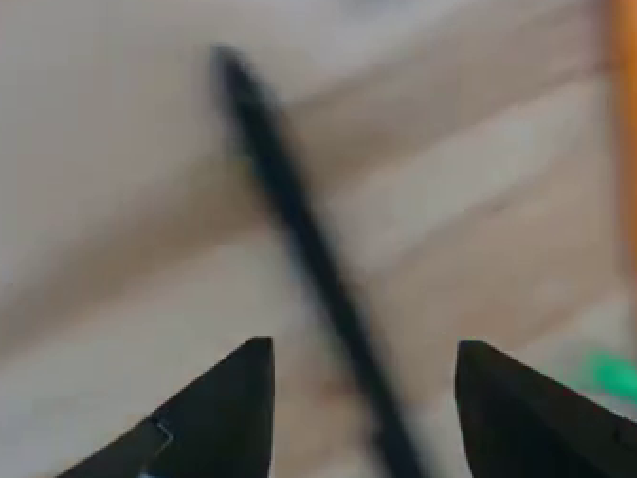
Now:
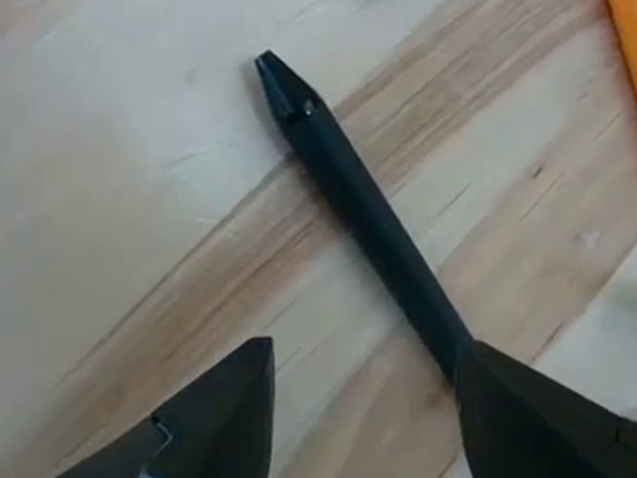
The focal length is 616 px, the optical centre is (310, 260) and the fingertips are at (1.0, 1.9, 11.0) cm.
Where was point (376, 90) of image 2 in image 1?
[344, 97]
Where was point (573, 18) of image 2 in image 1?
[575, 65]
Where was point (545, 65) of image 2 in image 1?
[532, 106]
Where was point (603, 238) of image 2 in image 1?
[557, 286]
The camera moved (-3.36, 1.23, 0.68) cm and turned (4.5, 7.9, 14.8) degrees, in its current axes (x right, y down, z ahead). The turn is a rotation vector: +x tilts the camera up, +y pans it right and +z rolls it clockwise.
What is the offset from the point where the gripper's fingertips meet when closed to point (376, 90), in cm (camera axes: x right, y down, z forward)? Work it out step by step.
Same point in image 1: (344, 97)
Lens distortion: small
Corrected for the turn = (344, 97) rotated by (-4.5, -7.9, -14.8) degrees = (224, 154)
Parallax in x = 224 - 376 = -152 px
Pixels from centre = 224 - 310 = -86 px
Depth = (focal length * move right - pixels from centre * move ahead) / parallax = (616 * (-3.36) - (-86) * 0.68) / (-152) = (-2069.76 - (-58.48)) / (-152) = -2011.28 / (-152) = 13.2 cm
Right of the camera = (x - centre x) * depth / focal length = (376 - 310) * 13.2 / 616 = 1.4 cm
Down from the camera = (y - centre y) * depth / focal length = (90 - 260) * 13.2 / 616 = -3.6 cm
Offset = (right, down, depth) - fingertips = (1.4, -3.6, 13.2) - (1.0, 1.9, 11.0) = (0.4, -5.5, 2.2) cm
Between the fingers? no
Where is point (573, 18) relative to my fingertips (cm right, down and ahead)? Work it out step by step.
Same point in image 1: (575, 65)
Lens distortion: small
Corrected for the turn = (575, 65) rotated by (-4.5, -7.9, -14.8) degrees = (428, 77)
Parallax in x = 428 - 573 = -145 px
Pixels from centre = 428 - 310 = 118 px
Depth = (focal length * move right - pixels from centre * move ahead) / parallax = (616 * (-3.36) - 118 * 0.68) / (-145) = (-2069.76 - 80.24) / (-145) = -2150 / (-145) = 14.8 cm
Right of the camera = (x - centre x) * depth / focal length = (573 - 310) * 14.8 / 616 = 6.3 cm
Down from the camera = (y - centre y) * depth / focal length = (18 - 260) * 14.8 / 616 = -5.8 cm
Offset = (right, down, depth) - fingertips = (6.3, -5.8, 14.8) - (1.0, 1.9, 11.0) = (5.3, -7.7, 3.8) cm
Between the fingers? no
